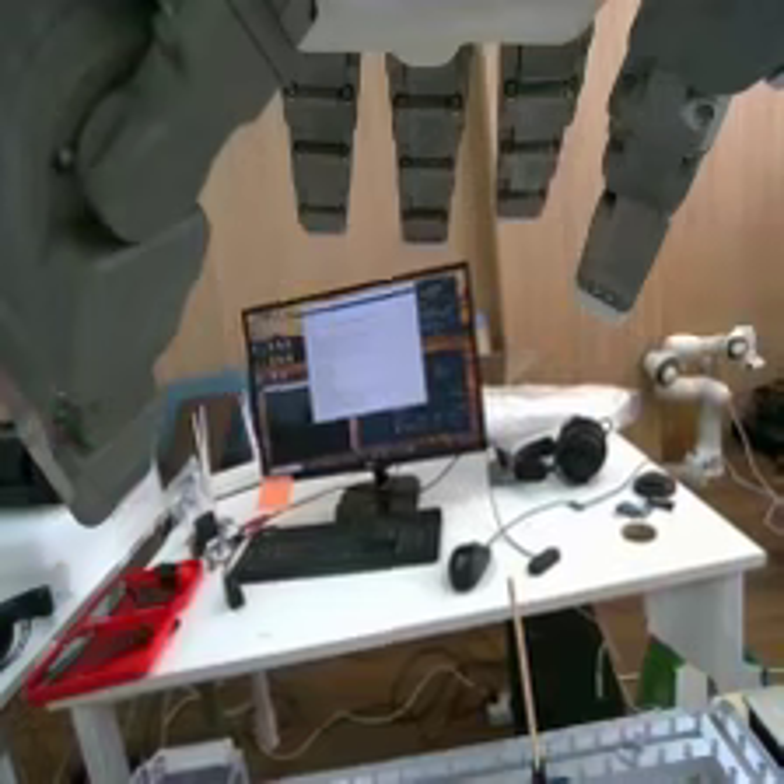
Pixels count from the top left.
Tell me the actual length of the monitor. Roughly 20.6 in.
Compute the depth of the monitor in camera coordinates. Roughly 43.4 in.
